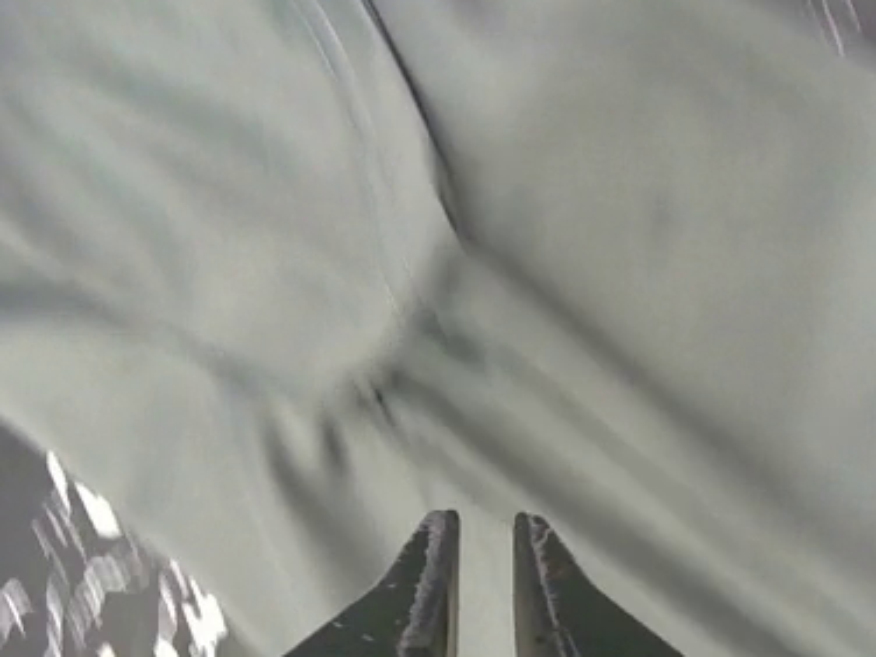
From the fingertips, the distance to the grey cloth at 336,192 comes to 13 cm.
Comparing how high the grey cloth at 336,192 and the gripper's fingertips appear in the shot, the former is higher.
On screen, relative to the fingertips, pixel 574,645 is lower.
